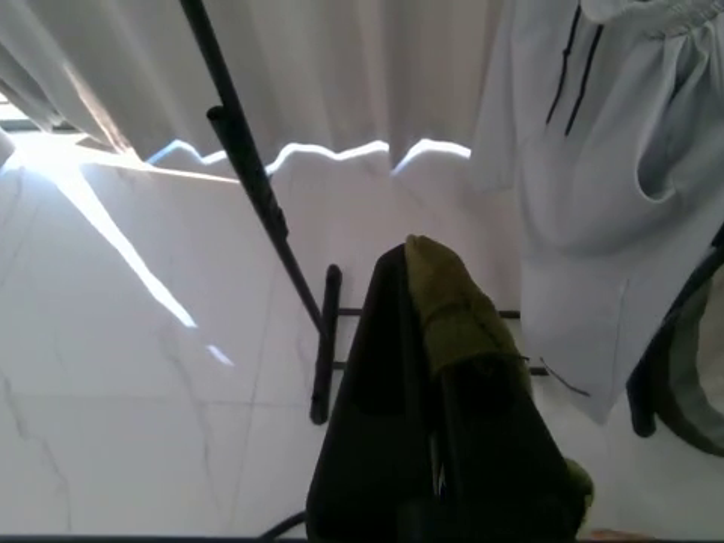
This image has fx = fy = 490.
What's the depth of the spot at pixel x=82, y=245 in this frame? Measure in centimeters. About 144.4 cm.
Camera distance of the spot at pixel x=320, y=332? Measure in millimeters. About 1169 mm.
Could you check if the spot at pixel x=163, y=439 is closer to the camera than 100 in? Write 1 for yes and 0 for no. 1
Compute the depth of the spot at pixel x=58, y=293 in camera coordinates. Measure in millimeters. About 1372 mm.
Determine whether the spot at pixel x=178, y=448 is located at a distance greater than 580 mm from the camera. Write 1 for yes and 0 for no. 1
